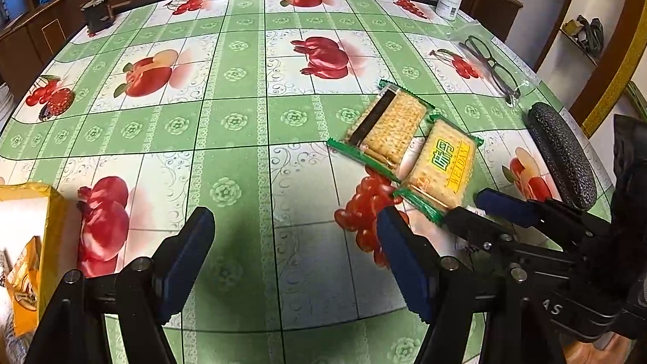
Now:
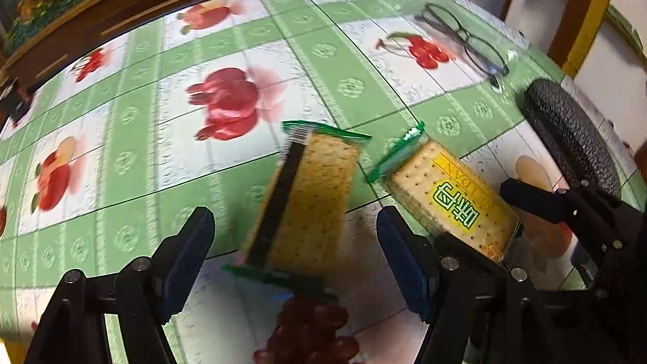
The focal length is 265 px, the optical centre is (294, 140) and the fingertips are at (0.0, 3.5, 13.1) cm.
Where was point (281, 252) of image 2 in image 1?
[371, 142]
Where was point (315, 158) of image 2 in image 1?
[400, 102]
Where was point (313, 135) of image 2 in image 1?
[401, 91]
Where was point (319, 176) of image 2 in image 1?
[401, 112]
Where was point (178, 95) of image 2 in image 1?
[283, 44]
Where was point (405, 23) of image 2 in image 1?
[451, 46]
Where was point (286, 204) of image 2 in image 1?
[378, 119]
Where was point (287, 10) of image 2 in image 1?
[366, 13]
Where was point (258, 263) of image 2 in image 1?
[355, 144]
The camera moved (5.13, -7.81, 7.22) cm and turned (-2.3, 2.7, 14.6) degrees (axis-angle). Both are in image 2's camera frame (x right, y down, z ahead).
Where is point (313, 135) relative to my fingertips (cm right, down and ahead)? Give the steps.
Match in image 1: (401, 91)
Lens distortion: too large to triangulate
Estimated depth ≈ 16.5 cm
Right of the camera = (x − centre x) × depth / focal length = (313 − 294) × 16.5 / 265 = 1.2 cm
Down from the camera = (y − centre y) × depth / focal length = (135 − 140) × 16.5 / 265 = -0.3 cm
Offset = (right, down, depth) − fingertips = (1.2, -0.3, 16.5) − (0.0, 3.5, 13.1) = (1.2, -3.8, 3.4) cm
If I closed now, would that point be between the fingertips? no
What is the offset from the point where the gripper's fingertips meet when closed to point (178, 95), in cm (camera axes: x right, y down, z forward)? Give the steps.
Match in image 1: (283, 44)
Lens distortion: too large to triangulate
Estimated depth ≈ 22.8 cm
Right of the camera ≈ -10.8 cm
Down from the camera ≈ -4.1 cm
Offset = (right, down, depth) − fingertips = (-10.8, -4.1, 22.8) − (0.0, 3.5, 13.1) = (-10.8, -7.6, 9.7) cm
If I closed now, would that point be between the fingertips? no
